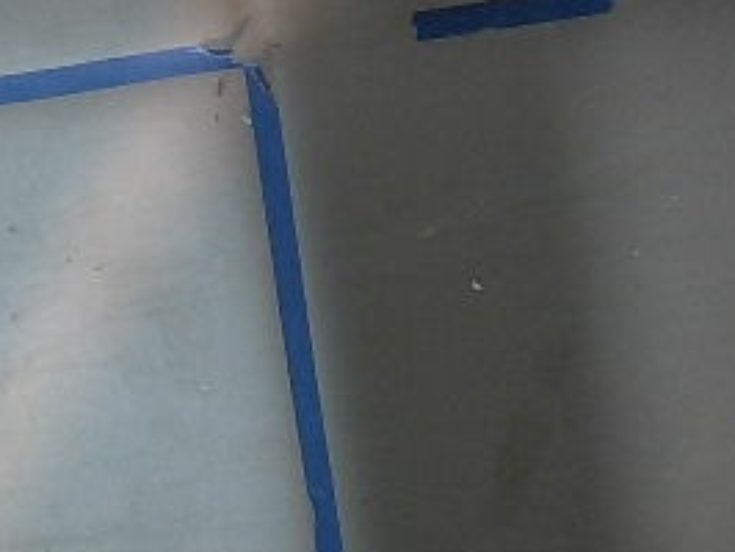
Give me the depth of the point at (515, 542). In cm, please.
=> roughly 50.4 cm
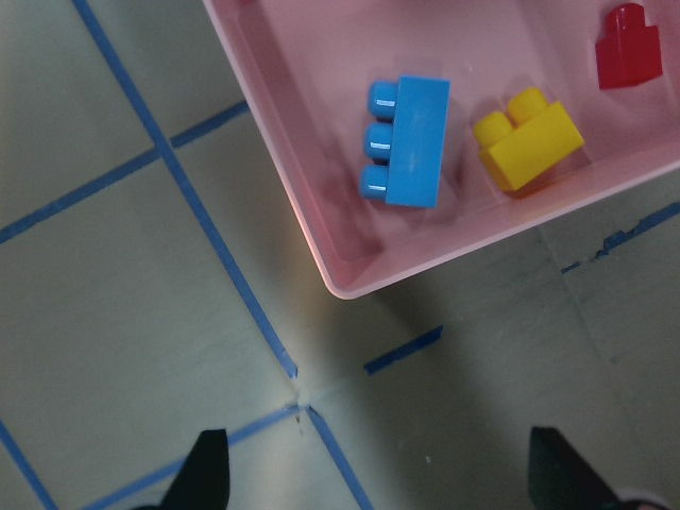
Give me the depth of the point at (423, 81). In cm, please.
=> roughly 36.6 cm
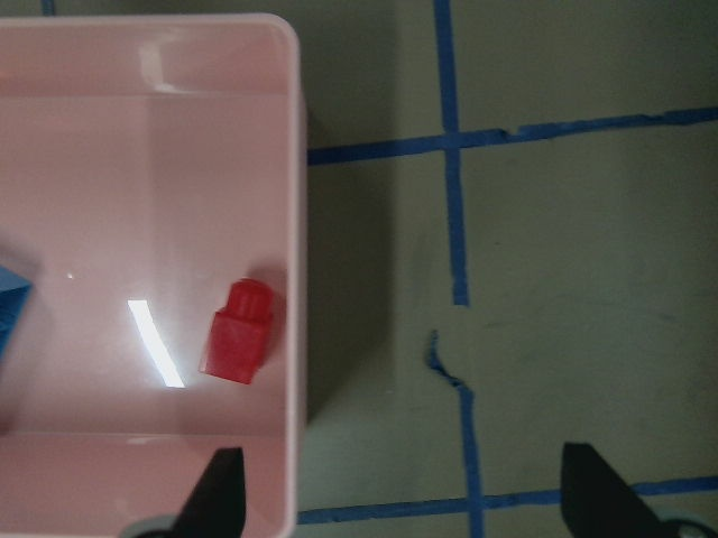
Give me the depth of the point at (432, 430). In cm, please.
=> roughly 34.3 cm
